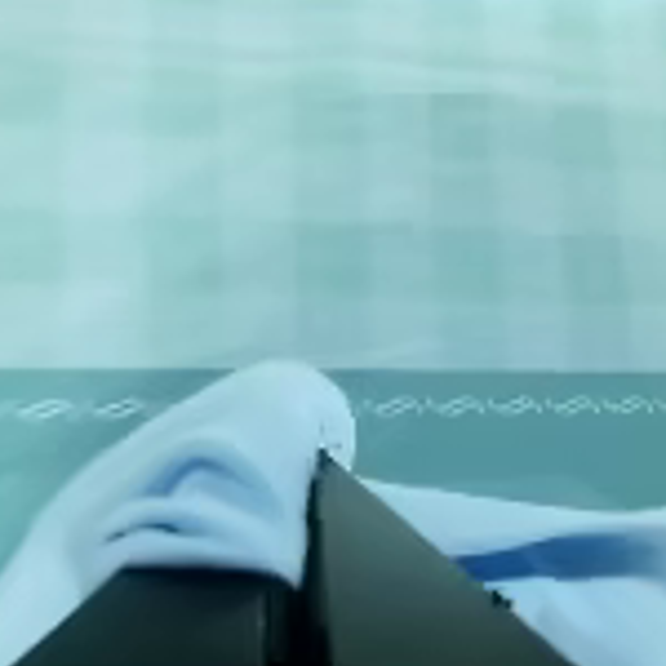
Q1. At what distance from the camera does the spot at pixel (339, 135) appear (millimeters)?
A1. Approximately 552 millimeters.

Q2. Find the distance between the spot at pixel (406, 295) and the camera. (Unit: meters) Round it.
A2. Approximately 0.55 meters.

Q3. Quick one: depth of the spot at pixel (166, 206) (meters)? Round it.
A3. Approximately 0.51 meters.

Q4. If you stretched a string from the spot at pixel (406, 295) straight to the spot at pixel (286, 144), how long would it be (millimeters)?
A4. Approximately 98 millimeters.

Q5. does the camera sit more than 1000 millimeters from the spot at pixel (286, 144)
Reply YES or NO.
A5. NO.

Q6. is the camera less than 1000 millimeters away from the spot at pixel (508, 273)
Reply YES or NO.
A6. YES.

